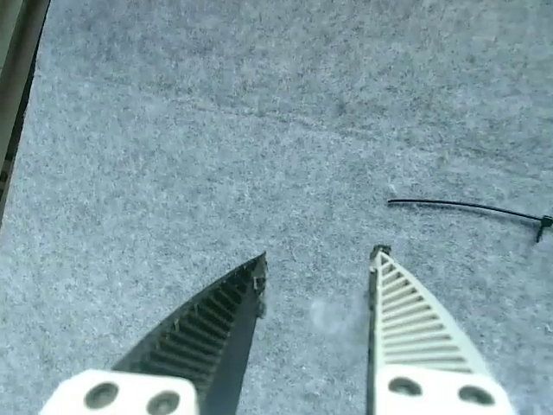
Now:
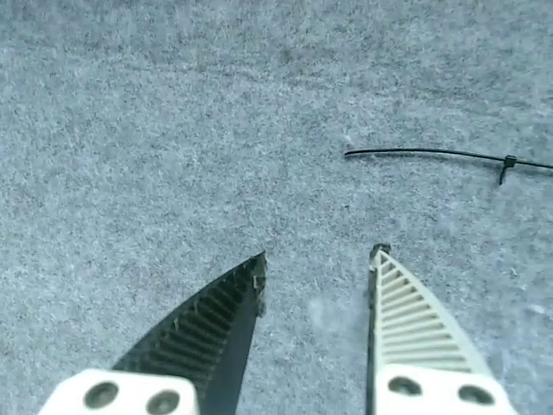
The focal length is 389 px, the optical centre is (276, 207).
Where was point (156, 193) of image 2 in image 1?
[207, 222]
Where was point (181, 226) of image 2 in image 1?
[227, 255]
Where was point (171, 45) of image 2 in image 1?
[236, 91]
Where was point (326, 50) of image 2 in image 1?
[377, 107]
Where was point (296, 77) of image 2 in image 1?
[348, 128]
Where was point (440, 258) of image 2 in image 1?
[474, 307]
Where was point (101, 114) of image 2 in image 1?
[165, 147]
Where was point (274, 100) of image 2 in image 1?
[325, 147]
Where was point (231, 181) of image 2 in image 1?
[278, 217]
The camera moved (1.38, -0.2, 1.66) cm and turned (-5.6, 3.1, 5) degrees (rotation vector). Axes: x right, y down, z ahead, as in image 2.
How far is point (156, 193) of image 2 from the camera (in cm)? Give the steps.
In image 1: (207, 222)
Lens distortion: small
With the camera's turn undone = (207, 222) rotated by (5.6, -3.1, -5) degrees = (185, 191)
Parallax in x = 185 - 156 = 29 px
Pixels from centre = 185 - 276 = -91 px
Depth = (focal length × move right - pixels from centre × move ahead) / parallax = (389 × 1.38 - (-91) × 1.66) / 29 = (536.82 - (-151.06)) / 29 = 687.88 / 29 = 23.7 cm
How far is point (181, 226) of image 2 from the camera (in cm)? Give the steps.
In image 1: (227, 255)
Lens distortion: small
With the camera's turn undone = (227, 255) rotated by (5.6, -3.1, -5) degrees = (209, 222)
Parallax in x = 209 - 181 = 28 px
Pixels from centre = 209 - 276 = -67 px
Depth = (focal length × move right - pixels from centre × move ahead) / parallax = (389 × 1.38 - (-67) × 1.66) / 28 = (536.82 - (-111.22)) / 28 = 648.04 / 28 = 23.1 cm
